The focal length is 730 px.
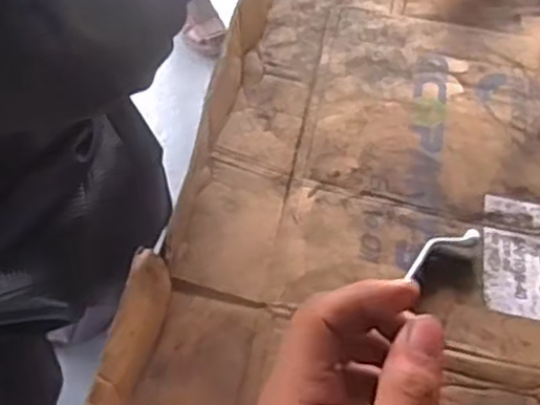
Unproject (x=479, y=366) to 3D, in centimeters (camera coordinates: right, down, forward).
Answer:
(13.3, 10.4, 49.5)

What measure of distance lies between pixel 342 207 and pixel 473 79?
0.183m

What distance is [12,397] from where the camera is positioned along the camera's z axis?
0.630 metres

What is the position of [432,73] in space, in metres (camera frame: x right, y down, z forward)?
(0.143, -0.114, 0.654)

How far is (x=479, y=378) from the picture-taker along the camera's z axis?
494 mm

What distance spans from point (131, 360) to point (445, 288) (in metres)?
0.223

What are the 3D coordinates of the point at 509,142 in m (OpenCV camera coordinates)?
(0.193, -0.050, 0.612)

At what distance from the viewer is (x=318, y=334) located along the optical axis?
309mm

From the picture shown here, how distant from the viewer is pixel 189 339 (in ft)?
1.621

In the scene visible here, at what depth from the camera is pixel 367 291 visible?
0.320 m

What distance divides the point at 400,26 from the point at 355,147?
15.2 cm

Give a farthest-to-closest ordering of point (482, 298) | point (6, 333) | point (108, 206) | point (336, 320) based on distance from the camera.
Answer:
point (108, 206) > point (6, 333) > point (482, 298) > point (336, 320)

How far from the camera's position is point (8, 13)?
1.024ft

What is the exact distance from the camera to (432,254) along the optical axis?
0.536 meters

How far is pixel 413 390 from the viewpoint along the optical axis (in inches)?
11.48

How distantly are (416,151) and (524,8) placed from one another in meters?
0.238

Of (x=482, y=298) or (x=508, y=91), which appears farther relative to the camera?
(x=508, y=91)

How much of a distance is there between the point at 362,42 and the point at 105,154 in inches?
10.01

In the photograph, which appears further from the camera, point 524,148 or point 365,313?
point 524,148

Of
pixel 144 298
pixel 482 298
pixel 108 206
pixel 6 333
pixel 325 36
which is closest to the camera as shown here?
pixel 144 298

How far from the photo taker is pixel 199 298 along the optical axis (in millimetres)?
514

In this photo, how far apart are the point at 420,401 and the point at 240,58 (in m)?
0.403

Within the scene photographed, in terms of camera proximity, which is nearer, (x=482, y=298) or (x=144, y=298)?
(x=144, y=298)
